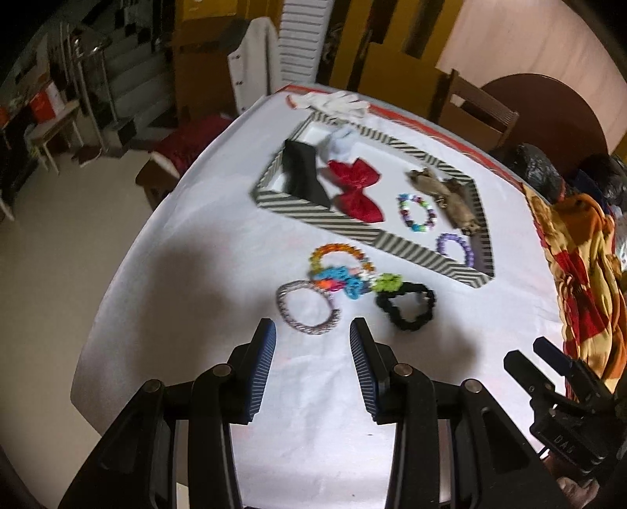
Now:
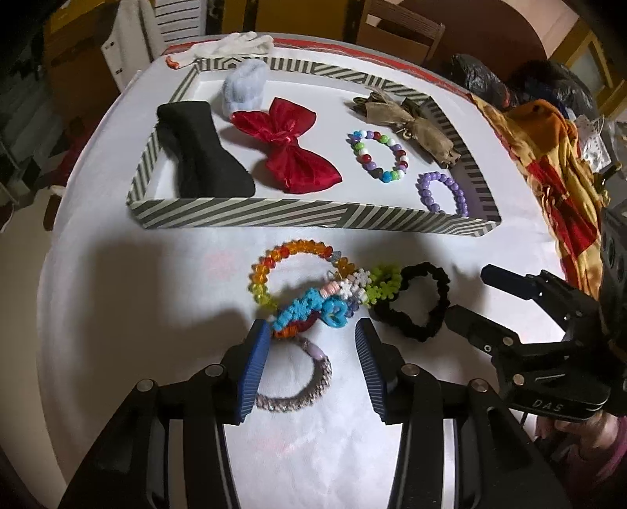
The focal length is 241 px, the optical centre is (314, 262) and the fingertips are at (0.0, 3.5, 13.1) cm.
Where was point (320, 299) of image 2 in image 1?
[347, 273]
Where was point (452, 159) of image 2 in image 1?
[471, 228]
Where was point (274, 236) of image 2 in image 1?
[333, 238]
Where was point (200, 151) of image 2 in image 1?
[305, 176]
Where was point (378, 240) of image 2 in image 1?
[395, 262]
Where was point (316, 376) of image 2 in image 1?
[329, 319]
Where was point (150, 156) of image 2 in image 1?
[275, 166]
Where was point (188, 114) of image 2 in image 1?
[303, 151]
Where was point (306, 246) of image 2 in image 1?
[349, 249]
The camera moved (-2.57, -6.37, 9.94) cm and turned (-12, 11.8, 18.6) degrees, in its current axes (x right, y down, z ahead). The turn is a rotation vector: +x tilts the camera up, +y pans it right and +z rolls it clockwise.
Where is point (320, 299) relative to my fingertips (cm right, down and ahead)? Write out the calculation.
Same point in image 1: (347, 273)
Lens distortion: small
With the camera's turn undone = (347, 273) rotated by (12, -11.8, -18.6) degrees = (291, 220)
Parallax in y = 220 - 299 = -79 px
Pixels from centre = 220 - 262 = -42 px
Depth = (focal length * move down - pixels from centre * move ahead) / parallax = (241 * (-6.37) - (-42) * 9.94) / (-79) = (-1535.17 - (-417.48)) / (-79) = -1117.69 / (-79) = 14.1 cm
Right of the camera = (x - centre x) * depth / focal length = (320 - 314) * 14.1 / 241 = 0.4 cm
Down from the camera = (y - centre y) * depth / focal length = (299 - 262) * 14.1 / 241 = 2.2 cm
From the fingertips = (right, down, depth) - fingertips = (0.4, 2.2, 14.1) - (0.0, 3.5, 13.1) = (0.4, -1.3, 1.0) cm
If I closed now, would that point be between the fingertips? maybe
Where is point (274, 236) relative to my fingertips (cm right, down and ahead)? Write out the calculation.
Same point in image 1: (333, 238)
Lens distortion: small
With the camera's turn undone = (333, 238) rotated by (12, -11.8, -18.6) degrees = (266, 189)
Parallax in y = 189 - 236 = -47 px
Pixels from centre = 189 - 262 = -73 px
Depth = (focal length * move down - pixels from centre * move ahead) / parallax = (241 * (-6.37) - (-73) * 9.94) / (-47) = (-1535.17 - (-725.62)) / (-47) = -809.55 / (-47) = 17.2 cm
Right of the camera = (x - centre x) * depth / focal length = (274 - 314) * 17.2 / 241 = -2.9 cm
Down from the camera = (y - centre y) * depth / focal length = (236 - 262) * 17.2 / 241 = -1.9 cm
From the fingertips = (right, down, depth) - fingertips = (-2.9, -1.9, 17.2) - (0.0, 3.5, 13.1) = (-2.9, -5.4, 4.1) cm
If I closed now, would that point be between the fingertips? no
